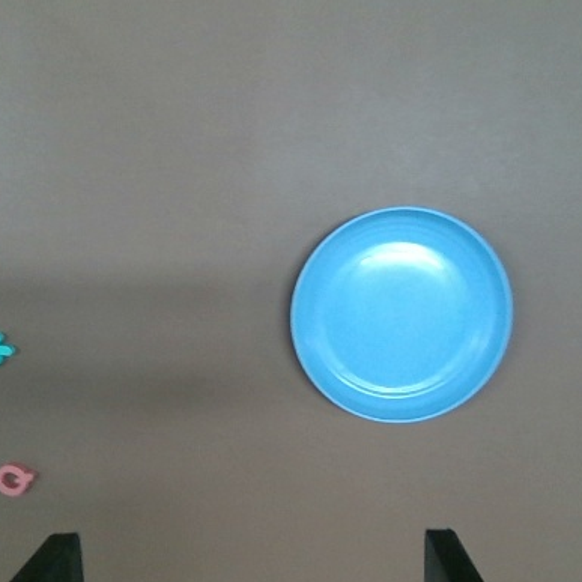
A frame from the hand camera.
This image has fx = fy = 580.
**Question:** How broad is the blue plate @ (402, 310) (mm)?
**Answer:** 197 mm

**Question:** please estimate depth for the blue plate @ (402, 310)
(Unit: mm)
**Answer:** 540 mm

